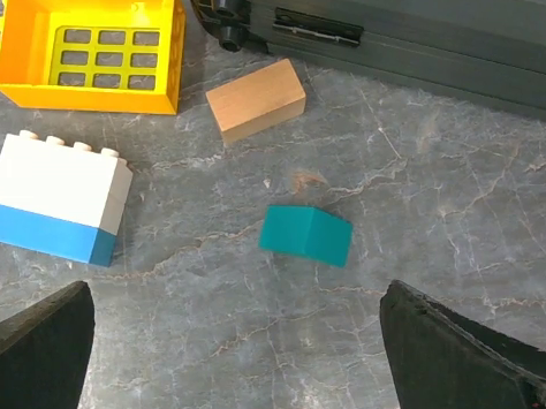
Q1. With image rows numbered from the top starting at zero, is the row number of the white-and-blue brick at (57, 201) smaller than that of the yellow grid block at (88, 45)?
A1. No

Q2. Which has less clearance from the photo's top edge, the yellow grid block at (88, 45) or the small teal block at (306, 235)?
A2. The yellow grid block

